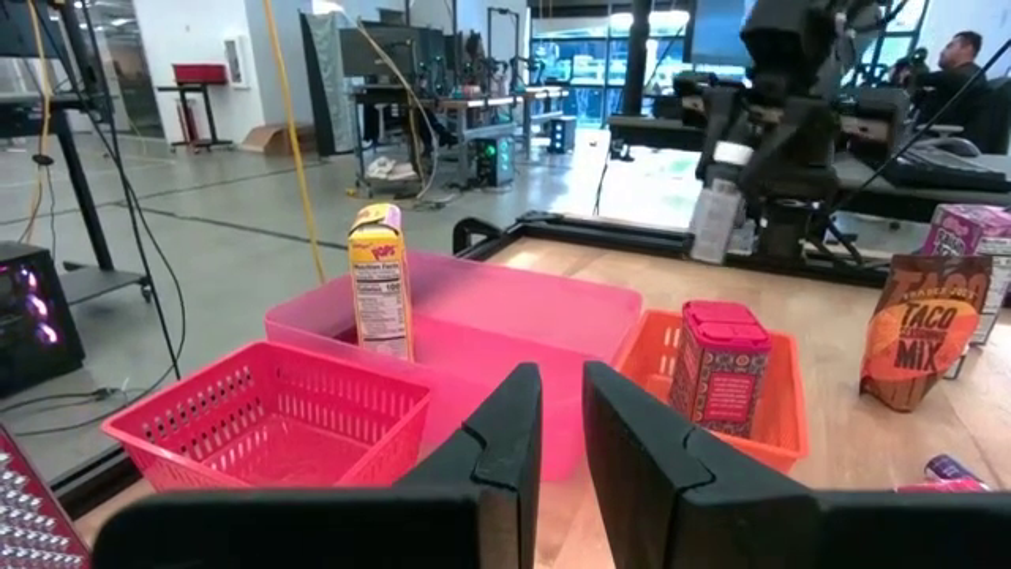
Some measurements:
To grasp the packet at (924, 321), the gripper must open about 0.069 m.
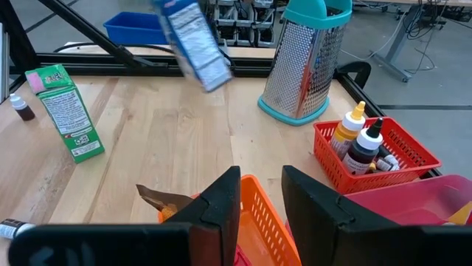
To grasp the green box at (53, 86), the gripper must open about 0.041 m.
